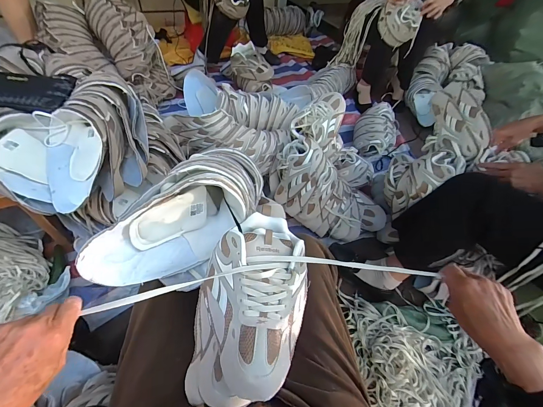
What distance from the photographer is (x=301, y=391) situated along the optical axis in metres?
0.386

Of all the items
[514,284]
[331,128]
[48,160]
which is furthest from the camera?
[331,128]

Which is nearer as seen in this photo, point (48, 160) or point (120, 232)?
point (120, 232)

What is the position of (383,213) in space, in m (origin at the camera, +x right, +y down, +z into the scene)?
(0.391, 0.035, 0.942)

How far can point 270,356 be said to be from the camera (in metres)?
0.348

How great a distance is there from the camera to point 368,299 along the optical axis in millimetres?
880

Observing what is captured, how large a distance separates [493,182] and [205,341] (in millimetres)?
750

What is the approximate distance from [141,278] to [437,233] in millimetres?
813

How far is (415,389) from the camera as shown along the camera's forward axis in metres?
0.688

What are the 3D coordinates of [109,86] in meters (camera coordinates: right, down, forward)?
(-0.377, -0.273, 0.631)

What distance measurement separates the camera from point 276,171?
941 mm

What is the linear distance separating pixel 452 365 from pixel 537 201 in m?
0.497

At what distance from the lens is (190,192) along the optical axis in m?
0.430

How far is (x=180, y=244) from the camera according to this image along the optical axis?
46.6 centimetres

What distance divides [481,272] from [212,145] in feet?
3.093

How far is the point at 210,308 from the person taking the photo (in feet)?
1.323

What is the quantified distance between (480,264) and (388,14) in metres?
1.029

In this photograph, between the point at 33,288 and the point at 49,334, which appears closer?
the point at 49,334

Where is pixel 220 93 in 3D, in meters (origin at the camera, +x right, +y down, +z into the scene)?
(-0.187, -0.404, 0.991)

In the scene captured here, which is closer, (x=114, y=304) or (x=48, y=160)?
(x=114, y=304)

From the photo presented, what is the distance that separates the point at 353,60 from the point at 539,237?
1170mm

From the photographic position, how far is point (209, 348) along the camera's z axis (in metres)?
0.395

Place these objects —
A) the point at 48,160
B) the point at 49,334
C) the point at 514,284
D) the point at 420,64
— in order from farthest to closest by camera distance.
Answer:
the point at 420,64, the point at 514,284, the point at 48,160, the point at 49,334
